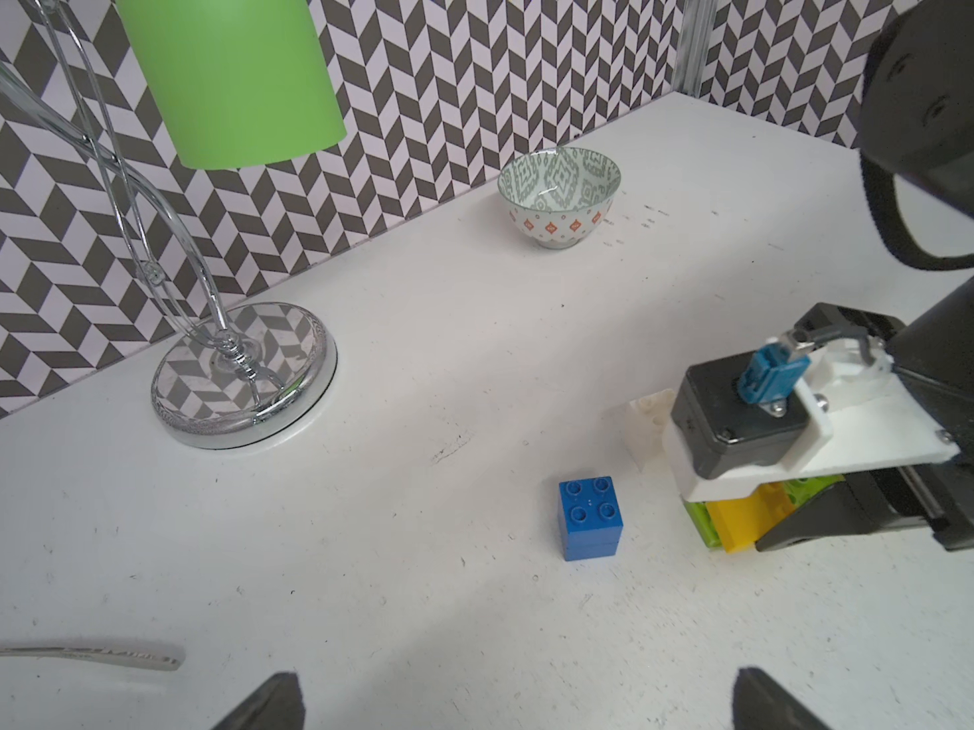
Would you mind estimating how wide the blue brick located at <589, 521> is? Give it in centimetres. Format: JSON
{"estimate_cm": 3.3}
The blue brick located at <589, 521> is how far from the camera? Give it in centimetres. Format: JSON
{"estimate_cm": 24.8}
